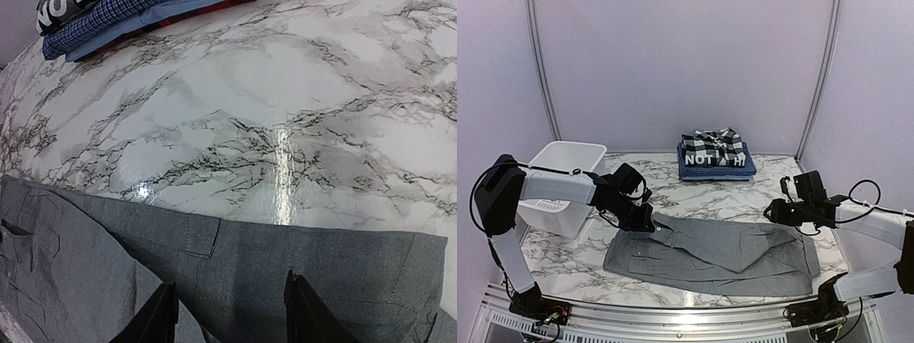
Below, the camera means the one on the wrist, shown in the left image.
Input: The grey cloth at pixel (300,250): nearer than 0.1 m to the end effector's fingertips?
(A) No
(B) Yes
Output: (B) Yes
